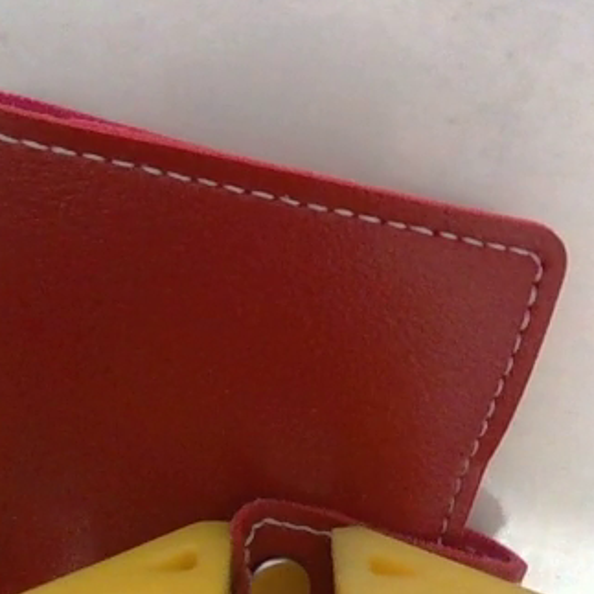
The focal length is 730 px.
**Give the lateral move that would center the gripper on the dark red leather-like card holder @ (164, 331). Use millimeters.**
14 millimeters left

